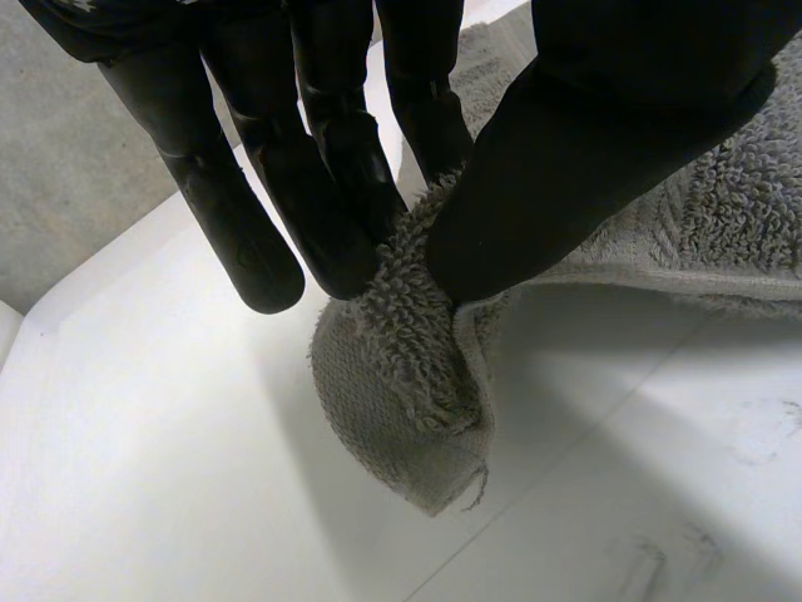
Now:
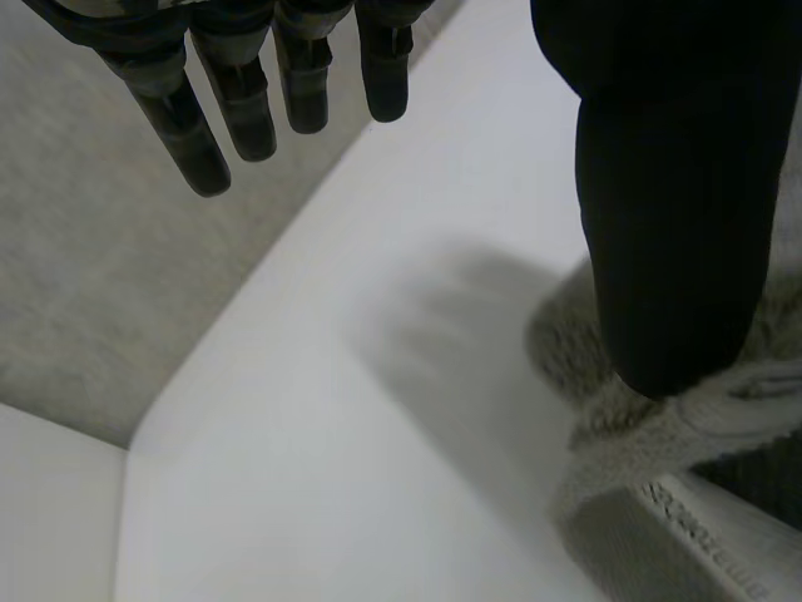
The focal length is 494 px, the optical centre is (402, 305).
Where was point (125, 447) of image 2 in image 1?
[23, 313]
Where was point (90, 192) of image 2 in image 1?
[52, 45]
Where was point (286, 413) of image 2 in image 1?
[204, 260]
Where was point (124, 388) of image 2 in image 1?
[38, 254]
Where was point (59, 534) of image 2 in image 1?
out of view
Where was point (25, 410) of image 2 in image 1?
out of view
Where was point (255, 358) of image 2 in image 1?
[183, 230]
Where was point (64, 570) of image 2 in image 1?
out of view
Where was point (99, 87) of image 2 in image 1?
out of view
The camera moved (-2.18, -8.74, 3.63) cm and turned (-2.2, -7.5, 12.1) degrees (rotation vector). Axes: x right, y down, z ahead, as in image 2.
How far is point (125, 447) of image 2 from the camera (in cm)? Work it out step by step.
Match in image 1: (23, 313)
Lens distortion: small
With the camera's turn undone = (23, 313) rotated by (2.2, 7.5, -12.1) degrees = (124, 360)
Parallax in y = 360 − 447 = -87 px
Pixels from centre = 360 − 305 = 55 px
Depth = (focal length × move down − pixels from centre × move ahead) ÷ parallax = (494 × (-8.74) − 55 × 3.63) ÷ (-87) = (-4317.56 − 199.65) ÷ (-87) = -4517.21 ÷ (-87) = 51.9 cm
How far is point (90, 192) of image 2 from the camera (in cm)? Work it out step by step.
Match in image 1: (52, 45)
Lens distortion: small
With the camera's turn undone = (52, 45) rotated by (2.2, 7.5, -12.1) degrees = (92, 112)
Parallax in y = 112 − 192 = -80 px
Pixels from centre = 112 − 305 = -193 px
Depth = (focal length × move down − pixels from centre × move ahead) ÷ parallax = (494 × (-8.74) − (-193) × 3.63) ÷ (-80) = (-4317.56 − (-700.59)) ÷ (-80) = -3616.97 ÷ (-80) = 45.2 cm
